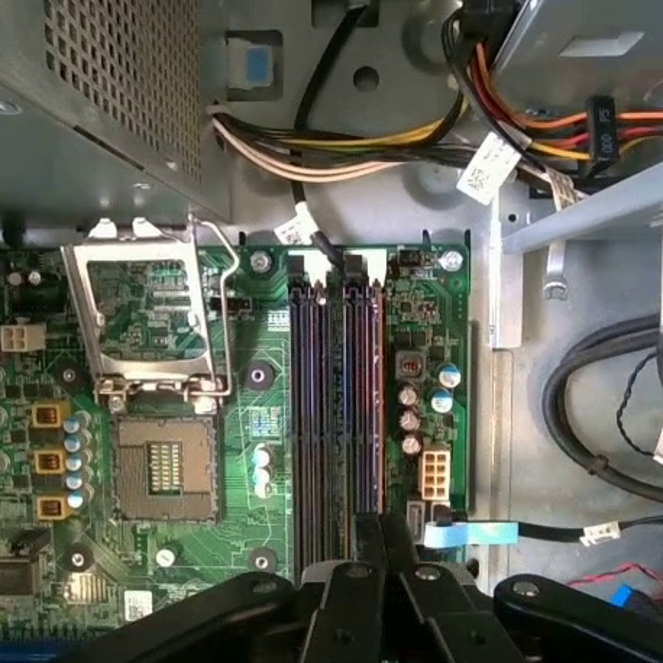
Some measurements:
the bare processor socket at (167, 471) grip opening: 40 millimetres.
